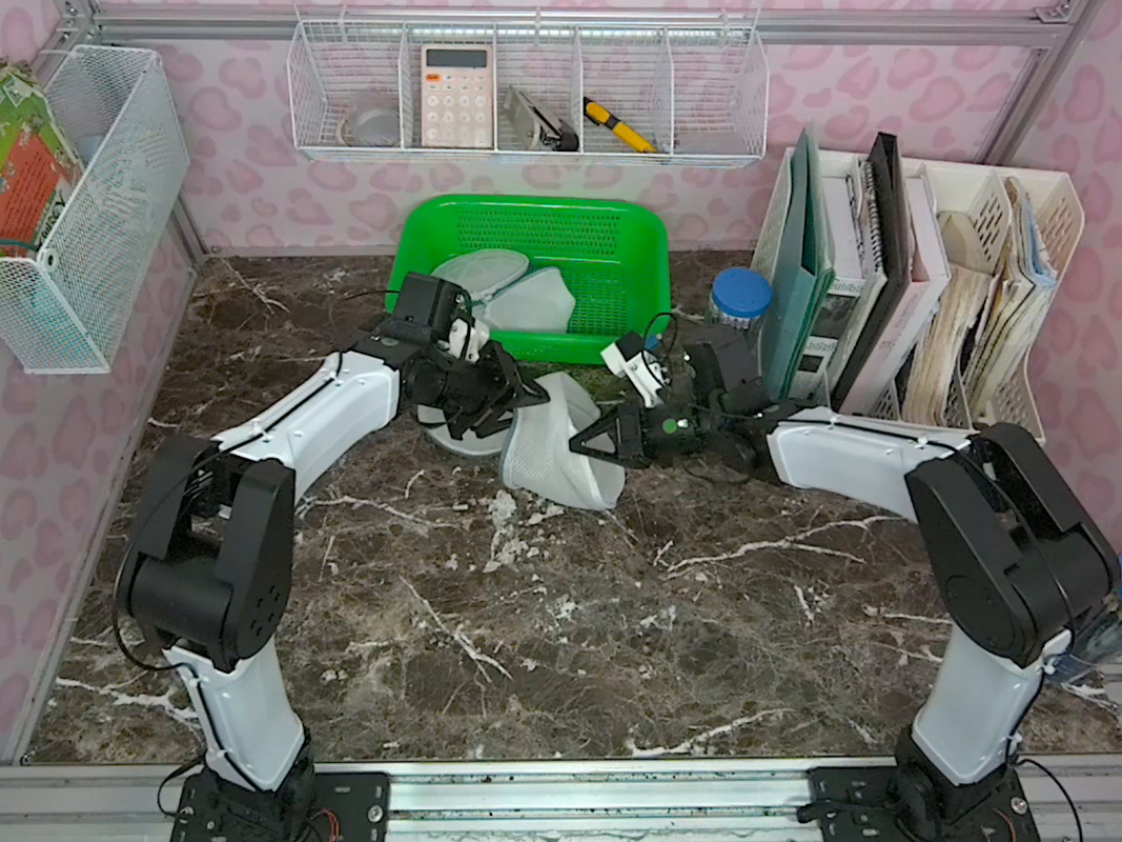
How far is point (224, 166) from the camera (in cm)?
115.5
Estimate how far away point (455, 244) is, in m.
1.21
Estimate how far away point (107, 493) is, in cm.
102.5
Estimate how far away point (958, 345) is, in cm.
90.5
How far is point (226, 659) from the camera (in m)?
0.50
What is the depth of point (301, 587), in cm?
89.8
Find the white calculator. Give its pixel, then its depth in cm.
(457, 102), 96.9 cm
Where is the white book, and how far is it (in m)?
(903, 337), 0.902 m
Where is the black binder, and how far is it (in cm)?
(884, 171), 87.5 cm
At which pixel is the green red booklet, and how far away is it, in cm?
(8, 159), 74.5 cm
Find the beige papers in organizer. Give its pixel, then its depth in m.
(983, 315), 0.887 m
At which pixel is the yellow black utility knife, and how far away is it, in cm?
(596, 112), 100.9 cm
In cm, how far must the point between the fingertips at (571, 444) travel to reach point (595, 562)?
14.5
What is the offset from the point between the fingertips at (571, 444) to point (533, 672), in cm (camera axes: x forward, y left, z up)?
-5.1, 4.3, -23.3
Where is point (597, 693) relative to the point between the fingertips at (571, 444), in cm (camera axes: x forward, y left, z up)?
-6.4, -2.4, -24.9
